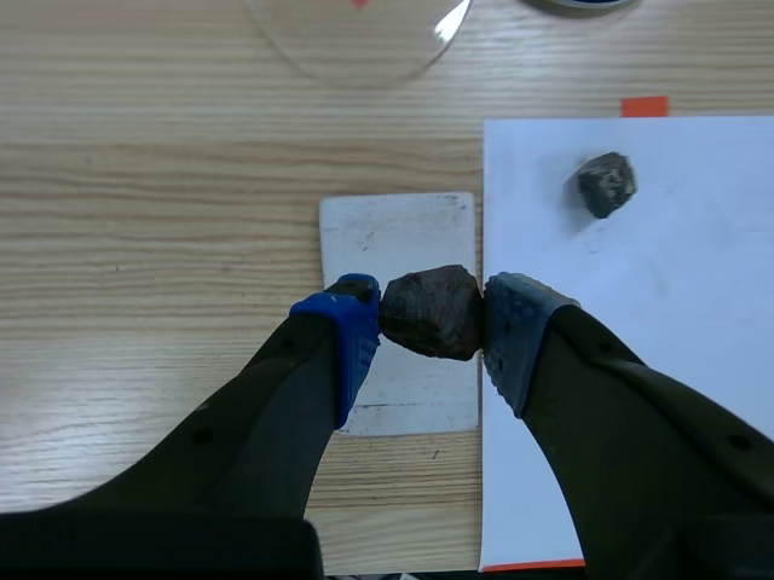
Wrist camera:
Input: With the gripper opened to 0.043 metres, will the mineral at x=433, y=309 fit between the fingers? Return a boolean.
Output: true
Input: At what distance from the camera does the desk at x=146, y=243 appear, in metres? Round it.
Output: around 0.20 metres
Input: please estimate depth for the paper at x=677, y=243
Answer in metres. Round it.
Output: around 0.21 metres
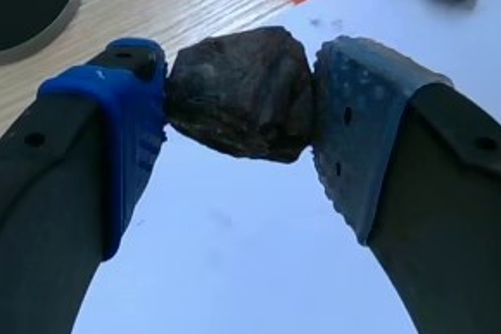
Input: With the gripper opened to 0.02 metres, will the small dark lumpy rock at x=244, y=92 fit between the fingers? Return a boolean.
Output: false
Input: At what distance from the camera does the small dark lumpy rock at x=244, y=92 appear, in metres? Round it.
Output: around 0.13 metres
